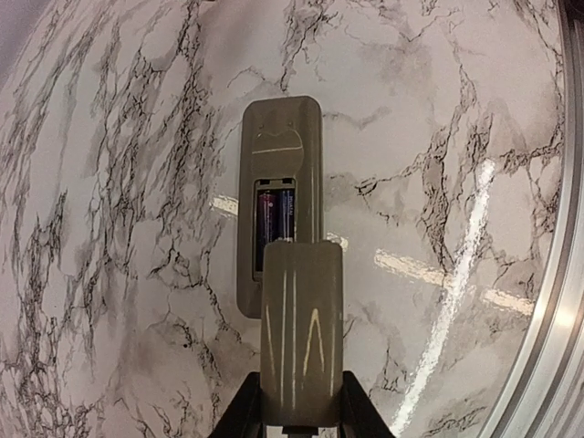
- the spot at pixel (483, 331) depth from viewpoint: 15.5 centimetres
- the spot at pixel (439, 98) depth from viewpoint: 17.5 centimetres
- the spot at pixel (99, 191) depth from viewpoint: 22.2 centimetres
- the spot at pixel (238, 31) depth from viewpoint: 21.1 centimetres
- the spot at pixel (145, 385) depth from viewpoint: 19.6 centimetres
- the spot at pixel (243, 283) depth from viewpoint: 16.8 centimetres
